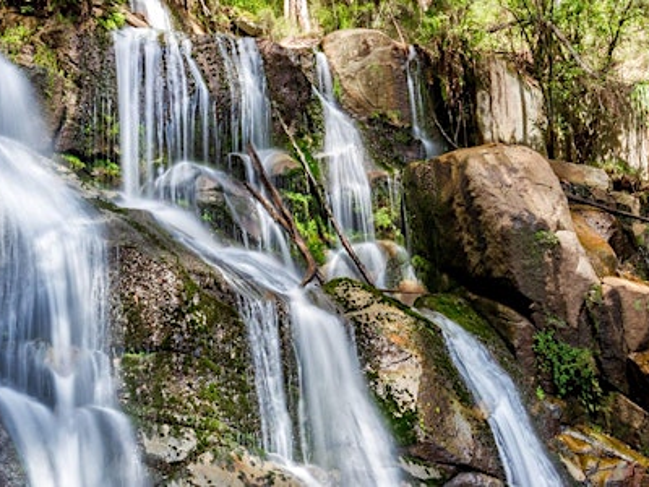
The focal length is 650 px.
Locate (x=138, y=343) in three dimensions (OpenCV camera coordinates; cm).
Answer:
(-146, 78, 502)

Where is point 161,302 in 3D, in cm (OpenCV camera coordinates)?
(-131, 48, 516)

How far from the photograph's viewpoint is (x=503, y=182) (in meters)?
7.96

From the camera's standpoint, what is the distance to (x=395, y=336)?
6.03 meters

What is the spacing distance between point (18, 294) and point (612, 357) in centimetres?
621

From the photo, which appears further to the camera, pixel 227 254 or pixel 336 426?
pixel 227 254

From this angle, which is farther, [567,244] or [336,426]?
[567,244]

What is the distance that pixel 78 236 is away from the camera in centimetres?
558

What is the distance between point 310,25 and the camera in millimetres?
14966

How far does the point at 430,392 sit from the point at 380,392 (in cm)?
45

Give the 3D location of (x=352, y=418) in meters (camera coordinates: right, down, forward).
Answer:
(0.24, 1.47, 5.51)

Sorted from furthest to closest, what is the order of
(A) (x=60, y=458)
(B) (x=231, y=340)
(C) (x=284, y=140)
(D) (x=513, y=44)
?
(D) (x=513, y=44), (C) (x=284, y=140), (B) (x=231, y=340), (A) (x=60, y=458)

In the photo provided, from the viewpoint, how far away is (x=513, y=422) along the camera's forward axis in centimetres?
623

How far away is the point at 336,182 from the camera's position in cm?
1001

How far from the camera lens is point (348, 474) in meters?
5.11

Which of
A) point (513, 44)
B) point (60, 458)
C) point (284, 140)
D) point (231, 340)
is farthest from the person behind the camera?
point (513, 44)

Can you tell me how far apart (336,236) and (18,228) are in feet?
15.2

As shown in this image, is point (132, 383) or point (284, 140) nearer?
point (132, 383)

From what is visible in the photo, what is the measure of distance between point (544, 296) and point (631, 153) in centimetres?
619

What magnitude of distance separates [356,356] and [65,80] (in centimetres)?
564

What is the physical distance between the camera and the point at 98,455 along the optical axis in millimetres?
4358

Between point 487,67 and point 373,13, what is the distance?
13.7 ft

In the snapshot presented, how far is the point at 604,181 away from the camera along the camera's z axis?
33.8 ft
